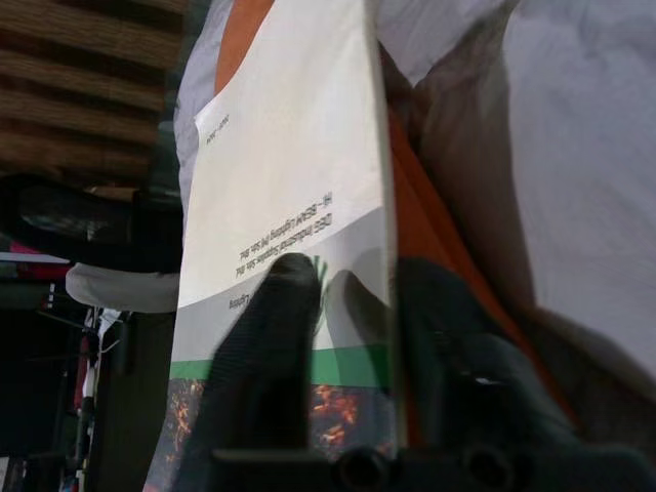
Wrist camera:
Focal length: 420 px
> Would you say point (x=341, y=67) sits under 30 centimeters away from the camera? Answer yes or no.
Yes
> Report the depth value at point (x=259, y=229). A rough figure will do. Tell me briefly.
The depth of point (x=259, y=229) is 16 centimeters.
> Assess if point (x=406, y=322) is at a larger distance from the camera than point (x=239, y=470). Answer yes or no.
Yes
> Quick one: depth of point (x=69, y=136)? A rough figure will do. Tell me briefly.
The image puts point (x=69, y=136) at a depth of 106 centimeters.
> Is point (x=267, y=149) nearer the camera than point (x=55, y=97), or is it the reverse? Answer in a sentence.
Comparing point (x=267, y=149) with point (x=55, y=97), the nearer to the camera is point (x=267, y=149).
